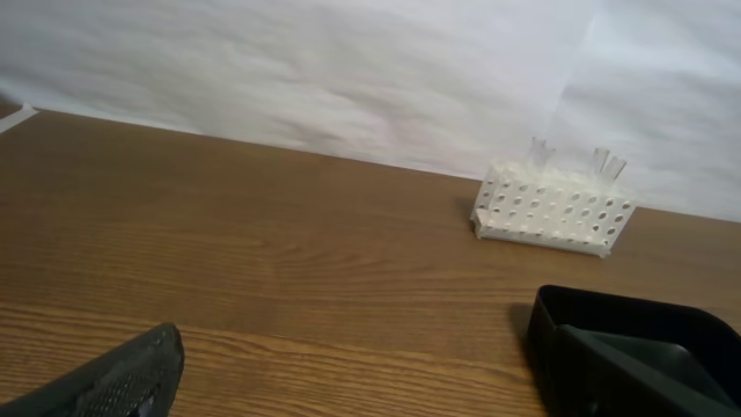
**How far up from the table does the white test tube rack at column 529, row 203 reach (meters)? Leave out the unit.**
0.090

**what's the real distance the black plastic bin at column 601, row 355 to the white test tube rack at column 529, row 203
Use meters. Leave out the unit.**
0.415

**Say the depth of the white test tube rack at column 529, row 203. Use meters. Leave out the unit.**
0.460

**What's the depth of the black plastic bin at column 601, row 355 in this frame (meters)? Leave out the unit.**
0.077

